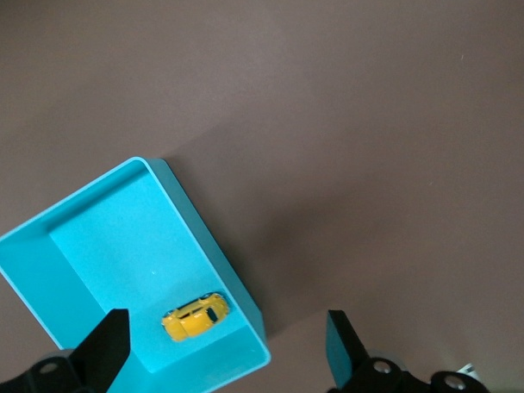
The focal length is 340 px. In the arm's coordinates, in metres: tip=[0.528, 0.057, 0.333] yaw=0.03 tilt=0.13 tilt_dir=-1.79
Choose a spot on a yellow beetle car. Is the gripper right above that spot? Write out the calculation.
Yellow beetle car: pixel (195, 317)
Spot straight below the gripper: (251, 183)
Error right in the image ≈ -0.086 m
Error up in the image ≈ -0.194 m
Image right, in the arm's axes = (cos(yaw), sin(yaw)) = (cos(0.03), sin(0.03)) = (1.000, 0.030)
Image up, in the arm's axes = (-sin(yaw), cos(yaw)) = (-0.030, 1.000)
Move = error right × image right + error up × image up = -0.086 × (1.000, 0.030) + (-0.194) × (-0.030, 1.000) = (-0.080, -0.197) m
New position = tip + move = (0.528, 0.057) + (-0.080, -0.197) = (0.448, -0.140) m
Length of the move = √((-0.080)² + (-0.197)²) = 0.213 m
Lined up (within 0.02 m)? 0.213 ≥ 0.02, so no
